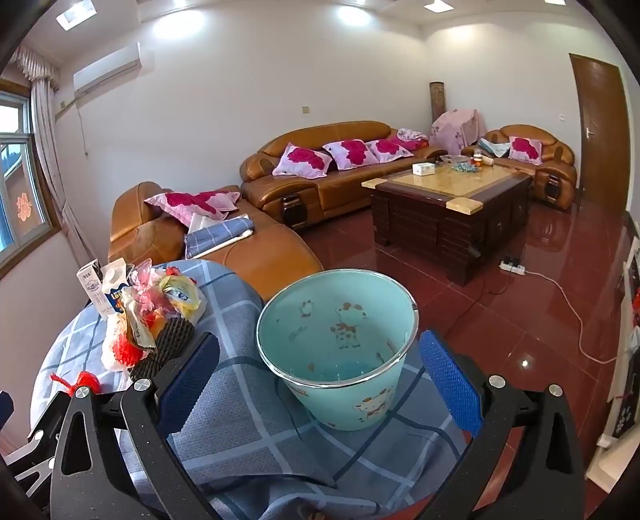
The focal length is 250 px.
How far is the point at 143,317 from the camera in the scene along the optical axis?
0.277 metres

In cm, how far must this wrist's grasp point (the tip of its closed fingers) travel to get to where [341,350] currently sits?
38.5

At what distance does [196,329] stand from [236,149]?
100.80 inches

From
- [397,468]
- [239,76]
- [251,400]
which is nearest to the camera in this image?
[251,400]

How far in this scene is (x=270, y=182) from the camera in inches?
79.57

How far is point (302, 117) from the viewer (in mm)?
2592

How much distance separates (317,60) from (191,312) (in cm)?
334.2

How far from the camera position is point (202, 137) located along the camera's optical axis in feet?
7.143

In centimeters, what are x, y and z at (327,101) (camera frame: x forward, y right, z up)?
(264.9, 12.9, 203.9)

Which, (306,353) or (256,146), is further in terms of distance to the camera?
(256,146)

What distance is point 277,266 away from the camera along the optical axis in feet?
3.149

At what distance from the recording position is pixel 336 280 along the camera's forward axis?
0.417 m

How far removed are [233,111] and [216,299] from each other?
2616 mm

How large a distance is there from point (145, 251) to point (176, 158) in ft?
5.275

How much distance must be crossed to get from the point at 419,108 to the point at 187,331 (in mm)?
4476

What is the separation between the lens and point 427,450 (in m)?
0.291

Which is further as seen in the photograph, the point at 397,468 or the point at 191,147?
the point at 191,147

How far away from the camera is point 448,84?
2992 mm

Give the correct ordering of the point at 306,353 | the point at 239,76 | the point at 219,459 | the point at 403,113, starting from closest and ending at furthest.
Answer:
1. the point at 219,459
2. the point at 306,353
3. the point at 239,76
4. the point at 403,113

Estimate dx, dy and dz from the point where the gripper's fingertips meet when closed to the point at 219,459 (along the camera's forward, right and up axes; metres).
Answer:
(0.035, -0.093, -0.149)

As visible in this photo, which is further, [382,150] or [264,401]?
[382,150]

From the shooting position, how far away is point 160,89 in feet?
5.642

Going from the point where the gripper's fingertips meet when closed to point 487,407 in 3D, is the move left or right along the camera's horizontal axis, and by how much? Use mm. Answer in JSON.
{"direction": "right", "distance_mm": 55}

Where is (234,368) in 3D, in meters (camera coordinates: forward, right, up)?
(0.257, -0.095, -0.122)

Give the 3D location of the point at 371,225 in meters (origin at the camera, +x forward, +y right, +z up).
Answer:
(1.973, 0.445, 0.309)

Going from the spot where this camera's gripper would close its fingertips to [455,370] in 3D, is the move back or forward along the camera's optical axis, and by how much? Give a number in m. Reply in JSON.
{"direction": "back", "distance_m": 0.052}

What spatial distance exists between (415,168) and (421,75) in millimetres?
3341
